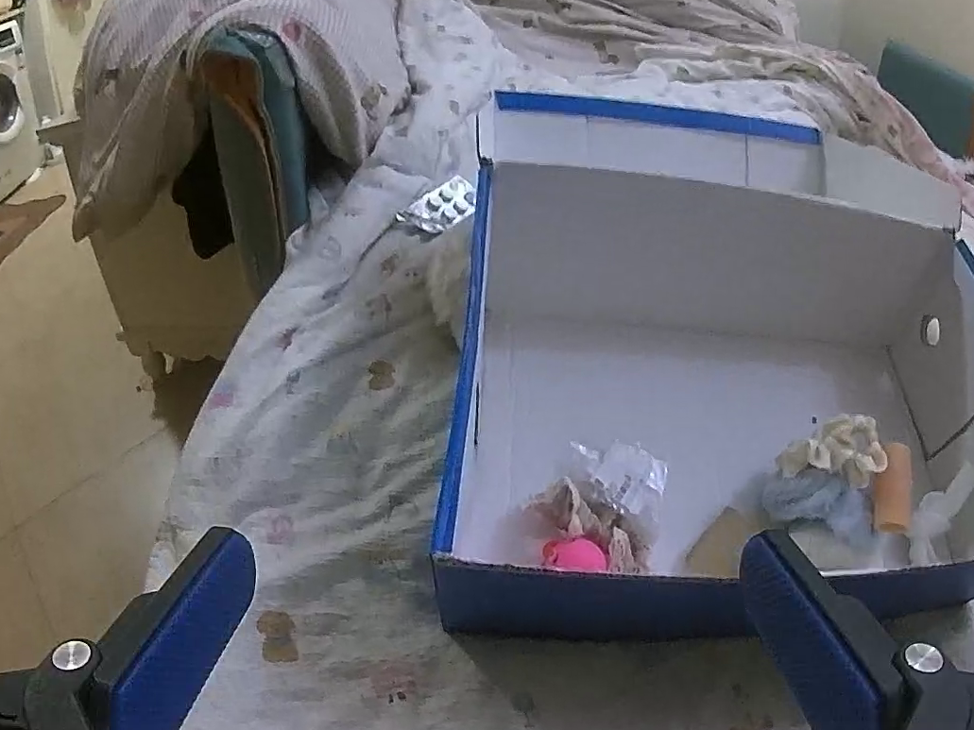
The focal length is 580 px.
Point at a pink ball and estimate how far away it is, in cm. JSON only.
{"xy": [569, 551], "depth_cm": 26.3}
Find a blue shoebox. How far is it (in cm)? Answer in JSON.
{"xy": [694, 286], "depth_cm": 37.4}
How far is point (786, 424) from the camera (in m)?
0.353
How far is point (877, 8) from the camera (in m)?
1.338
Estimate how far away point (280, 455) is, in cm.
34.1
